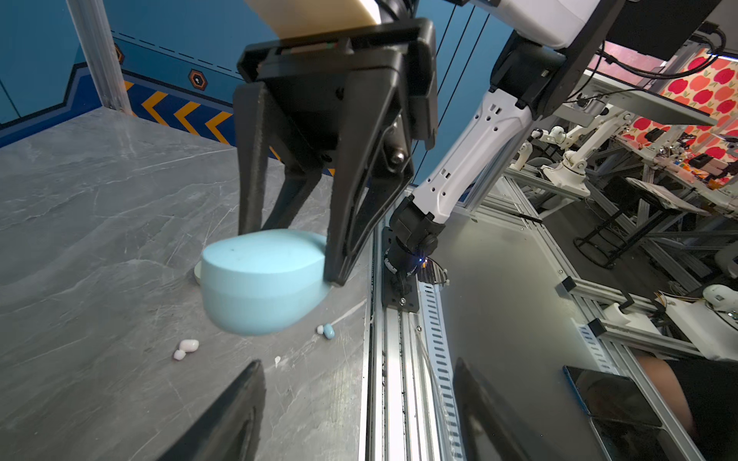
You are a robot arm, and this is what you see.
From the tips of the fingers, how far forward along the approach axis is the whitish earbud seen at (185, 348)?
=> Approx. 162 mm.
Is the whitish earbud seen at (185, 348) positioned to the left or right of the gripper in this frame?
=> My answer: left.
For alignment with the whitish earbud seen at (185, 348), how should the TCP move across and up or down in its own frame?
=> You'd move 220 mm to the left and 186 mm down.
